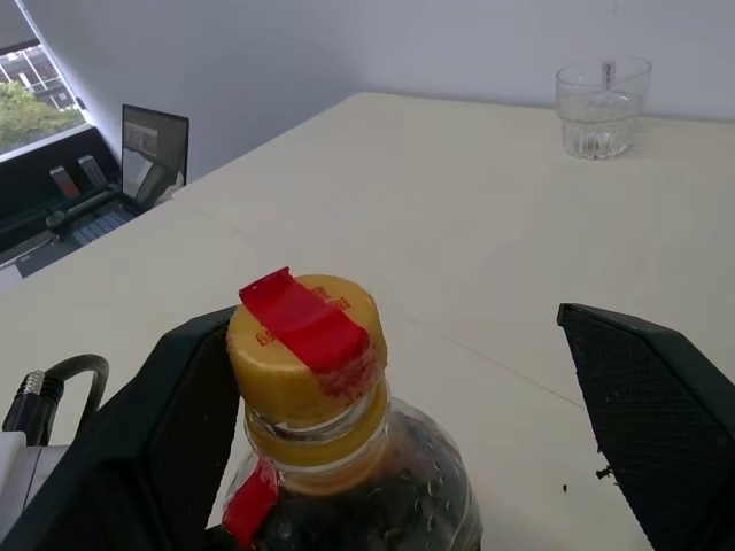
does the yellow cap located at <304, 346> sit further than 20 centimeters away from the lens no
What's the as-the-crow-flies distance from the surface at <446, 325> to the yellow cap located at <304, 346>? approx 25.8 centimeters
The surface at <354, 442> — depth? Its depth is about 8.1 centimeters.
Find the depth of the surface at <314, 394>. Looks like 7.3 centimeters.
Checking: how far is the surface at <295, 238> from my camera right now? Around 46.6 centimeters.
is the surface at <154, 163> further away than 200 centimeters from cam no
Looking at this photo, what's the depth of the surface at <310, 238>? Somewhere near 45.9 centimeters.
